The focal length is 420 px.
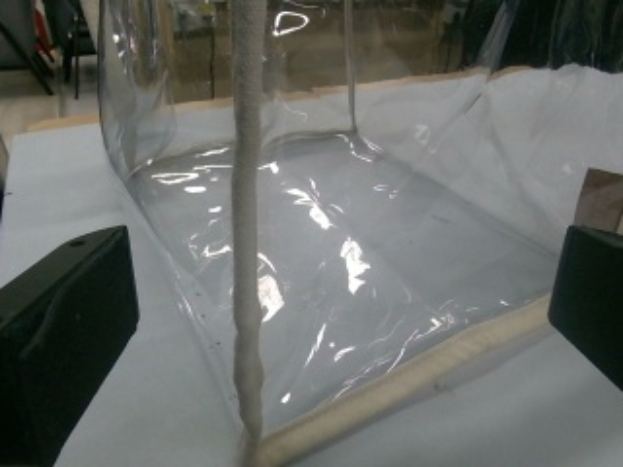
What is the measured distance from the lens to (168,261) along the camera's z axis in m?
0.22

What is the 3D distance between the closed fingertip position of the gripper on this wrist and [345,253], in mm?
128

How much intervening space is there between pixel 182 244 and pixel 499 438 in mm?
179

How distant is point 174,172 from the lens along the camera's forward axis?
0.31 metres

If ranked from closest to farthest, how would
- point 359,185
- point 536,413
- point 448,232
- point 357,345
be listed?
point 536,413 → point 357,345 → point 448,232 → point 359,185

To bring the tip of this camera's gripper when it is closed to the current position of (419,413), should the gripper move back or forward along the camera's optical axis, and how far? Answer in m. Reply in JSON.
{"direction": "forward", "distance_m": 0.042}

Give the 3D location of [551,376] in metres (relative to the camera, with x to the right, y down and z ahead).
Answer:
(0.096, 0.057, 0.172)

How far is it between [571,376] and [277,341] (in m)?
0.12

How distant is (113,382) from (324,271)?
0.365 feet

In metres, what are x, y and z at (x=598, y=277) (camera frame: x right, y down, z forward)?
(0.050, 0.008, 0.074)

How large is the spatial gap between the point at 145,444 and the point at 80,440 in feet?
0.07

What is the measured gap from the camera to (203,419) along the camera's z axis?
15.1 centimetres

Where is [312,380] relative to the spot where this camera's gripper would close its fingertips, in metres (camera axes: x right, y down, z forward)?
(-0.006, 0.056, 0.055)

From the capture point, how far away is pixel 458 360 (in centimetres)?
16.7

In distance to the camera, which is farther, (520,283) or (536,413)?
(520,283)

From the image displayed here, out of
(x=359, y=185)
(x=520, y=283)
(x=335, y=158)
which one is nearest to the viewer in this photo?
(x=520, y=283)

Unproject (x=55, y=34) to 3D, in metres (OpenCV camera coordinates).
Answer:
(-1.660, -1.294, 2.665)

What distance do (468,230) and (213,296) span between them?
0.530 ft

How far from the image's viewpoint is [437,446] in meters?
0.14

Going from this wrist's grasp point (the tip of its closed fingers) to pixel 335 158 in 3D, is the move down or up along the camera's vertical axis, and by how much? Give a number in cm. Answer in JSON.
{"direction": "up", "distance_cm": 6.4}

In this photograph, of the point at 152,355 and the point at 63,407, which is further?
the point at 152,355

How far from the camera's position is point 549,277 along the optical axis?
9.13 inches

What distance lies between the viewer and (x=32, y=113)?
2.18 m

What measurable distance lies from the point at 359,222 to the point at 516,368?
0.407ft

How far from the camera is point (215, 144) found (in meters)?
0.35

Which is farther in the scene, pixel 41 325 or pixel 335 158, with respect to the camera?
pixel 335 158

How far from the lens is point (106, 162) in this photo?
12.60 inches
